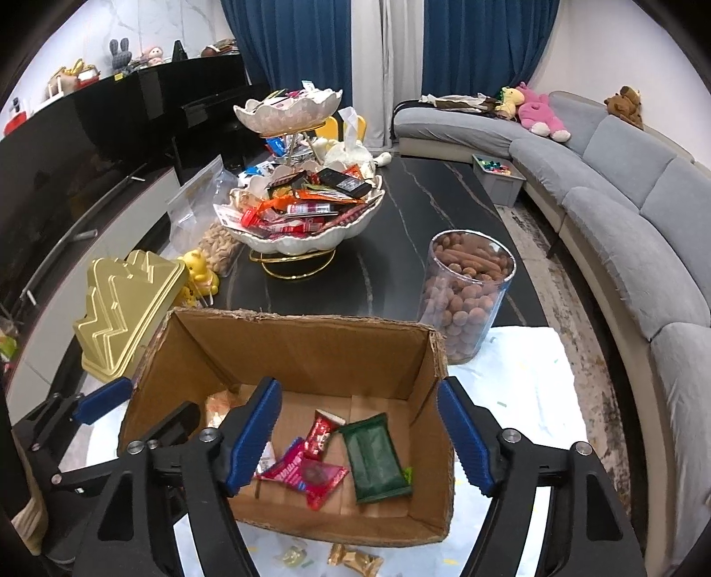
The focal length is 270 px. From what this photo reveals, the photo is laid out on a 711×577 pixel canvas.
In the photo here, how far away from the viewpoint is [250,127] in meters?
0.370

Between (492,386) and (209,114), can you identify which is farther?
(209,114)

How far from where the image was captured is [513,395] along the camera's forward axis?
0.298m

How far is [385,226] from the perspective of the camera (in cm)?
54.7

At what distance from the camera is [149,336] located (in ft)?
0.880

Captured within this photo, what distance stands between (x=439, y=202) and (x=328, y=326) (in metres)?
0.544

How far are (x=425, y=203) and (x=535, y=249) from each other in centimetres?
87.7

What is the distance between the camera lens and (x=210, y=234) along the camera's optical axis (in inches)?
20.37

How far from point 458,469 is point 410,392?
0.106 metres

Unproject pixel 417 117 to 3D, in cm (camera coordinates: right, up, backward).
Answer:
(36.7, 118.5, -140.2)

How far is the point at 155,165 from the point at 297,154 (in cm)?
128.7

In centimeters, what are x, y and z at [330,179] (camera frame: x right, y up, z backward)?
(-5.2, 22.6, -45.4)

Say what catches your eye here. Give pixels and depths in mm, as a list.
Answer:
- dark marbled table (413,222): 558 mm
- green packet (376,457): 239 mm
- pale cloth (525,391): 298 mm
- pink wrapper (302,477): 214 mm
- two-tier white snack stand (302,209): 380 mm
- red wrapper (321,433): 262 mm

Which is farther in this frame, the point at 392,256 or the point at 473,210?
the point at 473,210

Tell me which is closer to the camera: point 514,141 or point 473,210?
point 473,210

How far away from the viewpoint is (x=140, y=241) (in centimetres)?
105.2

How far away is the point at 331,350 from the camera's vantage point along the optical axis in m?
0.227

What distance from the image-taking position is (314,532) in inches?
4.33
